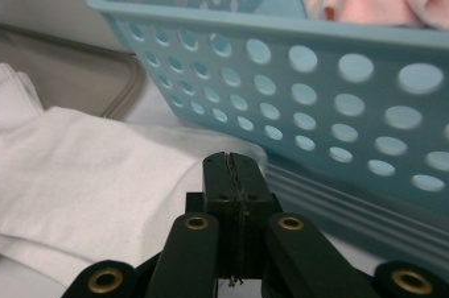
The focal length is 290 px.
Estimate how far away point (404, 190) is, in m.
0.110
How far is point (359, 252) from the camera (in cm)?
11.3
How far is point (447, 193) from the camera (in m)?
0.098
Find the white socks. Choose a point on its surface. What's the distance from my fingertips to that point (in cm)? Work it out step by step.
Where the fingertips would meet: at (225, 174), depth ≈ 11.2 cm
White socks: at (68, 178), depth ≈ 17.2 cm
Forward = object depth − fingertip depth = 17.2 − 11.2 = 6.0 cm
Right of the fingertips ≈ -9.0 cm
Down from the fingertips ≈ 0.6 cm
Straight-line distance = √(forward² + right² + down²) = √(6.0² + (-9.0)² + 0.6²) = 10.8 cm
